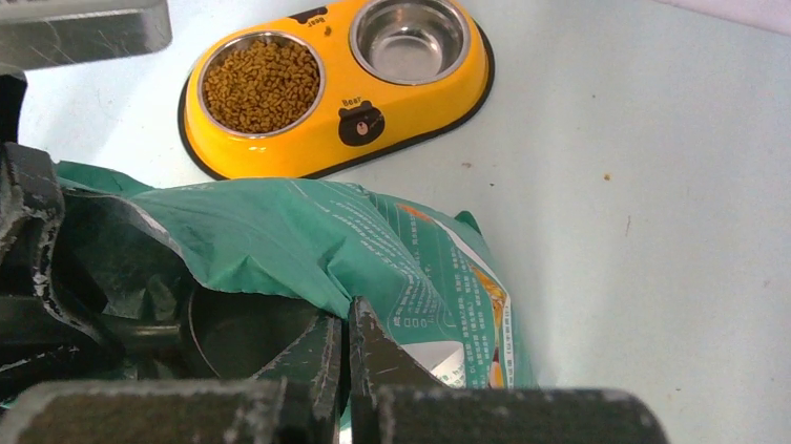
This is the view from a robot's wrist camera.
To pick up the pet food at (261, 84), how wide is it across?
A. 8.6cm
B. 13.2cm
B
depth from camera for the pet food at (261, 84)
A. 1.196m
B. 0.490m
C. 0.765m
B
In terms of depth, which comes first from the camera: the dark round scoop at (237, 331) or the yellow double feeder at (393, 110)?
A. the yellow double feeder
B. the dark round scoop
B
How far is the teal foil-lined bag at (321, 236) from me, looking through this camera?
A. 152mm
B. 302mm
A
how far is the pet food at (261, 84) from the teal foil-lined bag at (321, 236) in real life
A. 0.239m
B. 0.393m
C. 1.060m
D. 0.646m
B
